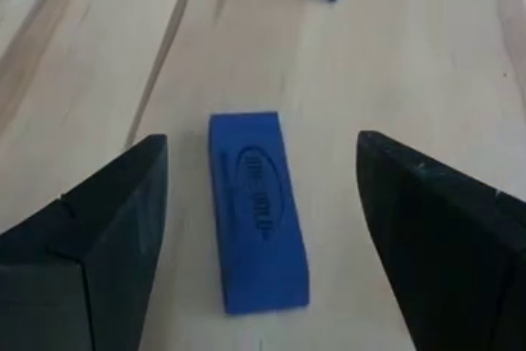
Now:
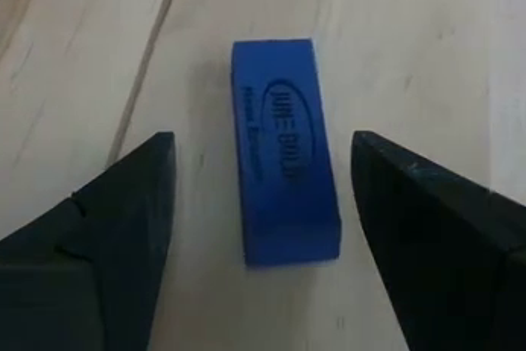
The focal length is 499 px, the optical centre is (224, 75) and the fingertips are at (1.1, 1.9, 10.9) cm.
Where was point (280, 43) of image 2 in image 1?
[251, 115]
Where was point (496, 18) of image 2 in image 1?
[433, 95]
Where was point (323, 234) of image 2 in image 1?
[294, 283]
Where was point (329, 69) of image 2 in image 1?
[293, 139]
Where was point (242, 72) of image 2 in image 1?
[218, 140]
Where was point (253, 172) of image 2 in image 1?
[230, 228]
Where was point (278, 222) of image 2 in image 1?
[255, 271]
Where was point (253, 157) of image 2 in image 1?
[229, 214]
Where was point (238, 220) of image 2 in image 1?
[217, 273]
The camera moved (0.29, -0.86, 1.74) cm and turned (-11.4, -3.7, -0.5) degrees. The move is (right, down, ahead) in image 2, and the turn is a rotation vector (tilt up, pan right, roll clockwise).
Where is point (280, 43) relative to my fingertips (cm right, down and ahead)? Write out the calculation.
Match in image 1: (251, 115)
Lens distortion: small
Without the rotation = (251, 115) rotated by (11.4, 3.7, 0.5) degrees = (284, 16)
Parallax in y = 16 − 43 = -27 px
Pixels from centre = 16 − 75 = -59 px
Depth = (focal length × move down − pixels from centre × move ahead) / parallax = (499 × (-0.86) − (-59) × 1.74) / (-27) = (-429.14 − (-102.66)) / (-27) = -326.48 / (-27) = 12.1 cm
Right of the camera = (x − centre x) × depth / focal length = (280 − 224) × 12.1 / 499 = 1.4 cm
Down from the camera = (y − centre y) × depth / focal length = (43 − 75) × 12.1 / 499 = -0.8 cm
From the fingertips = (right, down, depth) − fingertips = (1.4, -0.8, 12.1) − (1.1, 1.9, 10.9) = (0.3, -2.7, 1.2) cm
Would the fingertips close on that exact spot? no
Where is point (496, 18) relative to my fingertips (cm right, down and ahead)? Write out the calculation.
Match in image 1: (433, 95)
Lens distortion: small
Without the rotation = (433, 95) rotated by (11.4, 3.7, 0.5) degrees = (475, -4)
Parallax in y = -4 − 18 = -22 px
Pixels from centre = -4 − 75 = -79 px
Depth = (focal length × move down − pixels from centre × move ahead) / parallax = (499 × (-0.86) − (-79) × 1.74) / (-22) = (-429.14 − (-137.46)) / (-22) = -291.68 / (-22) = 13.3 cm
Right of the camera = (x − centre x) × depth / focal length = (496 − 224) × 13.3 / 499 = 7.2 cm
Down from the camera = (y − centre y) × depth / focal length = (18 − 75) × 13.3 / 499 = -1.5 cm
From the fingertips = (right, down, depth) − fingertips = (7.2, -1.5, 13.3) − (1.1, 1.9, 10.9) = (6.1, -3.4, 2.4) cm
Would the fingertips close on that exact spot? no
